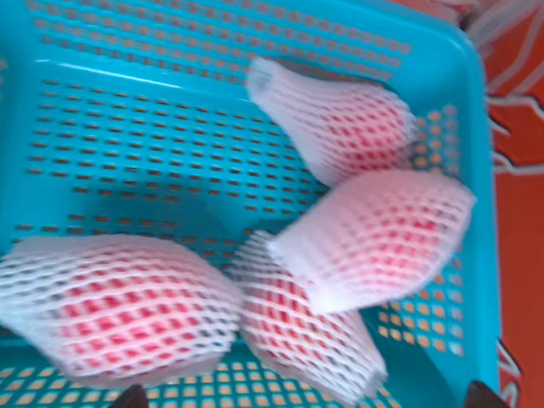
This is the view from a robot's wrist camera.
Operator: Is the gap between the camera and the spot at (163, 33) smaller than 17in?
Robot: Yes
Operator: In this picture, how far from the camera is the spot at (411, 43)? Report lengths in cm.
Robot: 23.7cm
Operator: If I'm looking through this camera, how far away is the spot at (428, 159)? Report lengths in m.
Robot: 0.257m
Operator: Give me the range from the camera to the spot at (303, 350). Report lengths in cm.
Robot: 20.5cm
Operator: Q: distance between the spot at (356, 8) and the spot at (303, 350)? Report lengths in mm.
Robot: 202mm
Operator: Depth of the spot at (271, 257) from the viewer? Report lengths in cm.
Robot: 23.7cm
